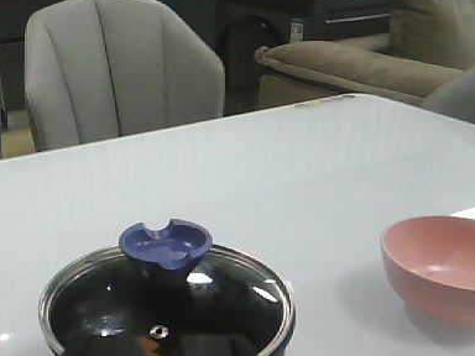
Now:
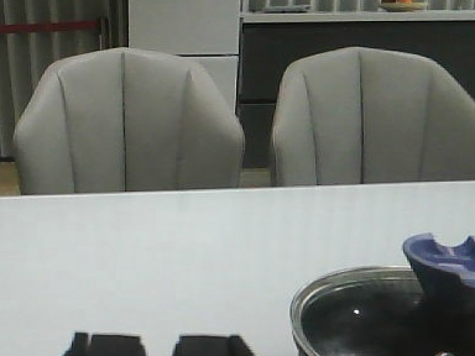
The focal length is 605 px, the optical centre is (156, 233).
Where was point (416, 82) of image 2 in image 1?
[150, 26]
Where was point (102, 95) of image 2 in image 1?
out of view
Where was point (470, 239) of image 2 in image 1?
[171, 222]
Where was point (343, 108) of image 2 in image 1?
[89, 56]
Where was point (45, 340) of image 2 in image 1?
out of view
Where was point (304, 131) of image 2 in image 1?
[57, 84]
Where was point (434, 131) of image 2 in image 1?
[173, 71]
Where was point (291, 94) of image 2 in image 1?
[37, 48]
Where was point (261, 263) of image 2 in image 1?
[25, 242]
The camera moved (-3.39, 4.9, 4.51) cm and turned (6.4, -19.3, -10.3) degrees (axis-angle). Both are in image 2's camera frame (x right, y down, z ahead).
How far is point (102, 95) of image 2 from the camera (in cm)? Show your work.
In image 1: out of view, so can't triangulate
Estimated depth ≈ 135.9 cm
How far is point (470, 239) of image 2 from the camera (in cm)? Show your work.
In image 1: (171, 222)
Lens distortion: small
Without the rotation = (171, 222) rotated by (-6.4, 19.3, 10.3) degrees = (380, 314)
Shift in x = 380 - 470 = -90 px
Pixels from centre = 380 - 156 = 224 px
Depth = (focal length × move right - pixels from centre × move ahead) / shift = (605 × (-3.39) - 224 × 4.51) / (-90) = (-2050.95 - 1010.24) / (-90) = -3061.19 / (-90) = 34.0 cm
